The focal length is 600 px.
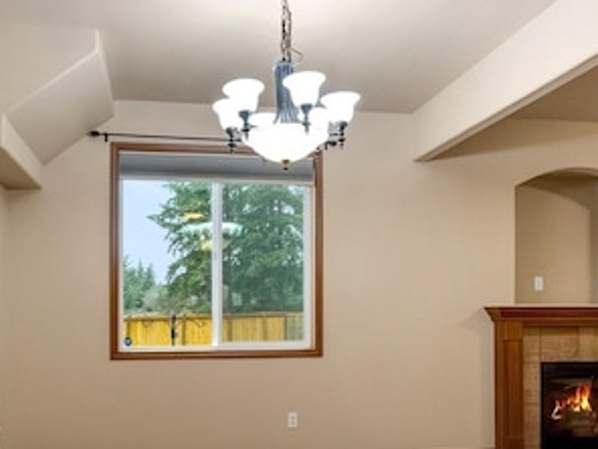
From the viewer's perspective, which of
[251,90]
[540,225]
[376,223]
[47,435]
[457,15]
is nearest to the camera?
[251,90]

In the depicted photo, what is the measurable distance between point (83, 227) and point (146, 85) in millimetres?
1081

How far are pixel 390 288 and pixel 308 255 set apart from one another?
0.70m

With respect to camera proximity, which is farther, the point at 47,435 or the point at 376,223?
the point at 376,223

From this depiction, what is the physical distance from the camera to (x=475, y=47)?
12.4 ft

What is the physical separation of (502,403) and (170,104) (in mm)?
3445

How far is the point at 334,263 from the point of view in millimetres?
4659

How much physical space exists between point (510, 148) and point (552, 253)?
1411 millimetres

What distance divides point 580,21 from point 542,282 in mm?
3261

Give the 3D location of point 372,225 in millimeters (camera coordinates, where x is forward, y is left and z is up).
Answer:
(4793, -562, -32)

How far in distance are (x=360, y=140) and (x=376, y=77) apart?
0.75 metres

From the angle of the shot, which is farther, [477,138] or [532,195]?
[532,195]

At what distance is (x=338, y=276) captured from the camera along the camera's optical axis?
183 inches

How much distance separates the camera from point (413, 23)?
11.2 ft

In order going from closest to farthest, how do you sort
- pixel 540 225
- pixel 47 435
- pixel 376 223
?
pixel 47 435 → pixel 376 223 → pixel 540 225

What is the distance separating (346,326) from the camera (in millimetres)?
4611

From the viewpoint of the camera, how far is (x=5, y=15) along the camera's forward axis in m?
3.16

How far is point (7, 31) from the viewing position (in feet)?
10.6

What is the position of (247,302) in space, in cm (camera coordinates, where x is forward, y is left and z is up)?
(462, 41, -62)

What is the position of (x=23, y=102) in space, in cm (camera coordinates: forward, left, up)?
(324, 150, 65)

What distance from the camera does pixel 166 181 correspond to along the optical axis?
15.1 ft

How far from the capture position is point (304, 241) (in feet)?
15.6

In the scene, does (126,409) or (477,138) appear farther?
(477,138)
